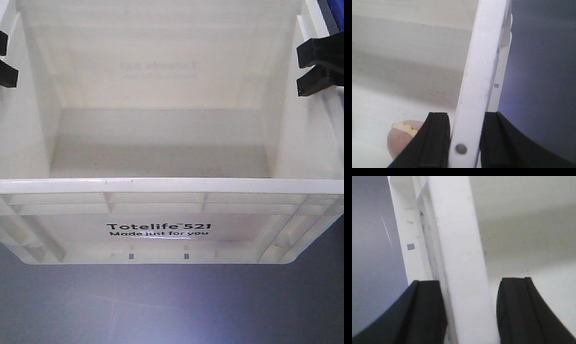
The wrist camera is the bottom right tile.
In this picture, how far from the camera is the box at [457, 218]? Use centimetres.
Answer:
9
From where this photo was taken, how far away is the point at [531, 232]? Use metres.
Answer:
0.35
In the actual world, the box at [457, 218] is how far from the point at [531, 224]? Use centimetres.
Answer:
27
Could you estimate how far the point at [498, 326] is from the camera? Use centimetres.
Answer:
9
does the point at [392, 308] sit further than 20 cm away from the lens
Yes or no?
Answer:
no
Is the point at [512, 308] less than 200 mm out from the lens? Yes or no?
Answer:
yes
